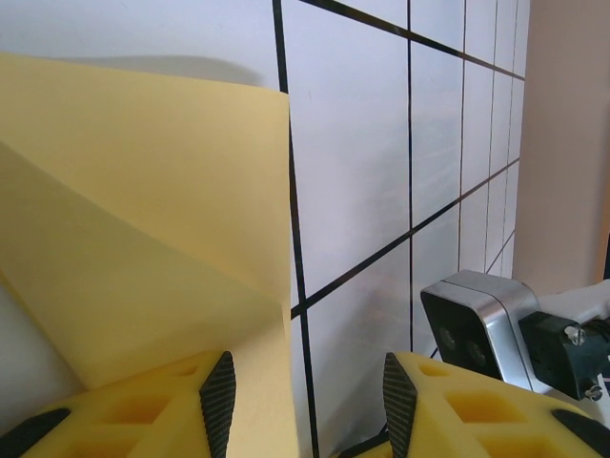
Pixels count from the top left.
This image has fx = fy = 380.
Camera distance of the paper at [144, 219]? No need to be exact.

roughly 3 in

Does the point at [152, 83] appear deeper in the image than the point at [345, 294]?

no

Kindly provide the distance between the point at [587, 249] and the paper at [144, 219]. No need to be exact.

roughly 25 in

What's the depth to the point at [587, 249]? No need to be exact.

roughly 21 in

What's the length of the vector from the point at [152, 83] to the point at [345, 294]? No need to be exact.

roughly 4 in

